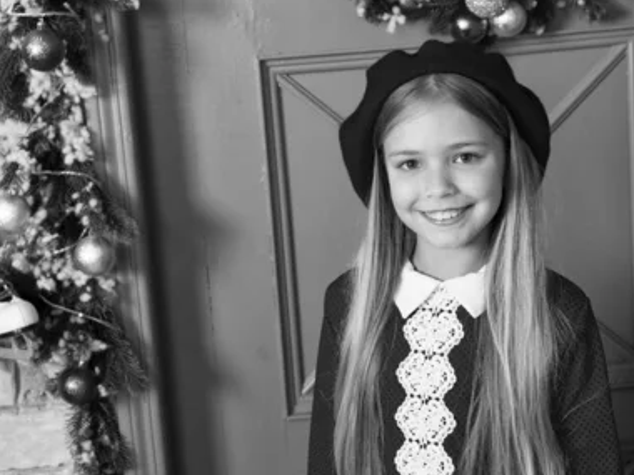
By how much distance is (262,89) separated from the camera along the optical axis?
192cm

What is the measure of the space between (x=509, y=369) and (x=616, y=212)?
0.67 m

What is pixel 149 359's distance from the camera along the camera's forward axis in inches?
73.3

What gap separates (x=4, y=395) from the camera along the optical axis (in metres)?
1.82

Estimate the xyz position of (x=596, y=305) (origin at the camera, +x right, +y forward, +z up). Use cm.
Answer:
(55, 203, -13)

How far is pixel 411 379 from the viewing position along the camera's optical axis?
4.93 feet

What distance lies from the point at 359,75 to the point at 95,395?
749 mm

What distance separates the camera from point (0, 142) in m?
1.75

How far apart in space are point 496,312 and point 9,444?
0.92 m

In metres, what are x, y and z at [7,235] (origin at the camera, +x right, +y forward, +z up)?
(-0.54, 1.77, 0.00)

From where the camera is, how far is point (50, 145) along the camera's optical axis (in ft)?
5.76

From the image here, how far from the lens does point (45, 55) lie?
5.26 ft

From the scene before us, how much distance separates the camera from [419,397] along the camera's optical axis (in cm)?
150

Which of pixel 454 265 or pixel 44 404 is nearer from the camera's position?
pixel 454 265

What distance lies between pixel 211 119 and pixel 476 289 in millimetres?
670

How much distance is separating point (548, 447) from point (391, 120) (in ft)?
1.66

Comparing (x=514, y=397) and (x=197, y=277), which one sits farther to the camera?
(x=197, y=277)

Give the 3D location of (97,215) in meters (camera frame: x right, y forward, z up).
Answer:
(-0.37, 1.75, 0.04)

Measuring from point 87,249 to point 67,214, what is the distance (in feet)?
0.32

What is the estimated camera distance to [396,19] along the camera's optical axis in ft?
6.01

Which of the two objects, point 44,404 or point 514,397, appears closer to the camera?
point 514,397
